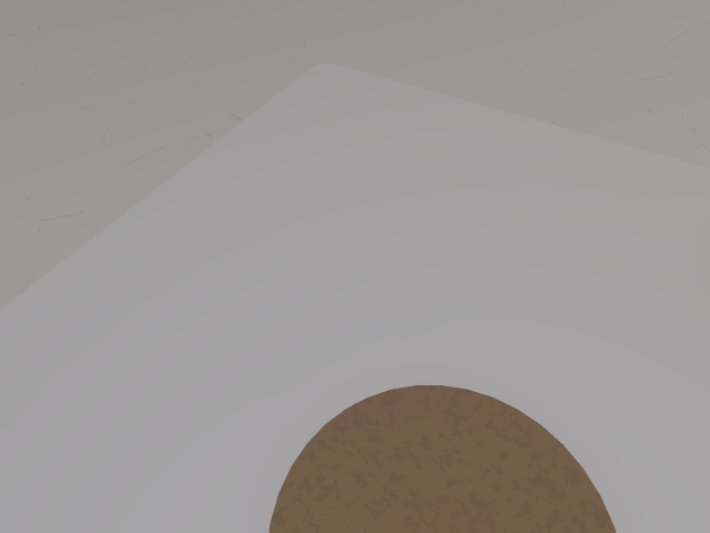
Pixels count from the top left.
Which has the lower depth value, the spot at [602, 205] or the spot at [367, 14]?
The spot at [602, 205].
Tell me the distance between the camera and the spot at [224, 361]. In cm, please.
Around 19.7 centimeters.
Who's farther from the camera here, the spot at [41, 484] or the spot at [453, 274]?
The spot at [453, 274].
